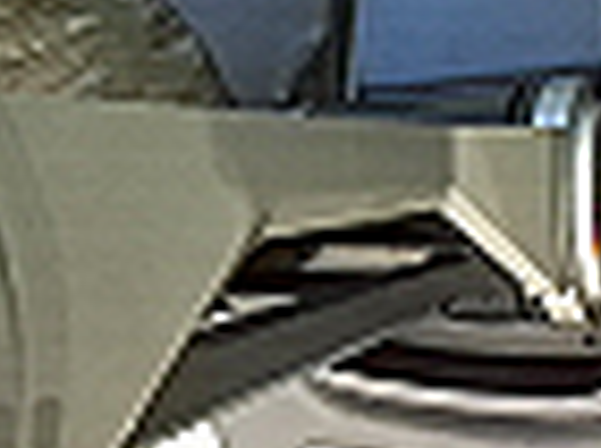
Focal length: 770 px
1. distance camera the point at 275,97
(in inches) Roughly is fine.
21 in
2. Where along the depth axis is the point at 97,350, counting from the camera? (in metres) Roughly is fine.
0.14 m
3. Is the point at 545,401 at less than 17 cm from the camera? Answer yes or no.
No
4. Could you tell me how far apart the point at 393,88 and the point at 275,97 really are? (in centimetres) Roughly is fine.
10 cm
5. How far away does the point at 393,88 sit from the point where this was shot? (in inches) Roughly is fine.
18 in
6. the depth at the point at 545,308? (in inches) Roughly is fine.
15 in
